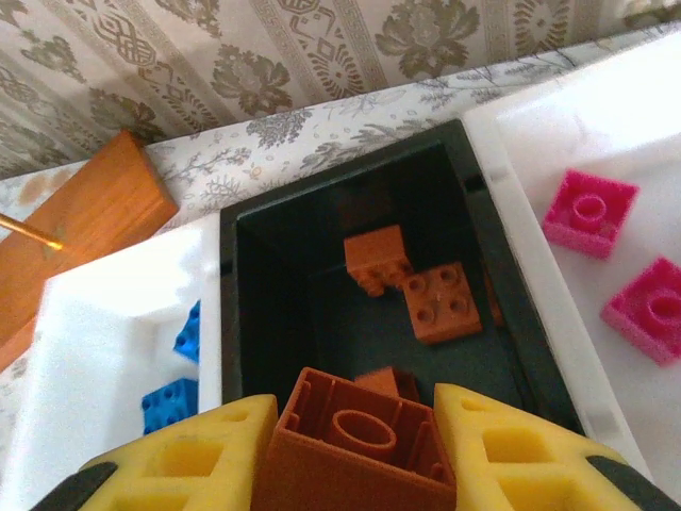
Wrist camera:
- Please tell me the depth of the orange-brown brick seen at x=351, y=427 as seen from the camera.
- 8.0 centimeters
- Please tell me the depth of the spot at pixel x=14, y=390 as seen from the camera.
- 32.7 centimeters
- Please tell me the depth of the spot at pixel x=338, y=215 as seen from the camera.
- 20.7 centimeters
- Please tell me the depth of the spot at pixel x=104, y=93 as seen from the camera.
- 36.0 centimeters
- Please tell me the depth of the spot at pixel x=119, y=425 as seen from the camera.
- 24.1 centimeters
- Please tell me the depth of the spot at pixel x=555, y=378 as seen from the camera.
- 12.2 centimeters
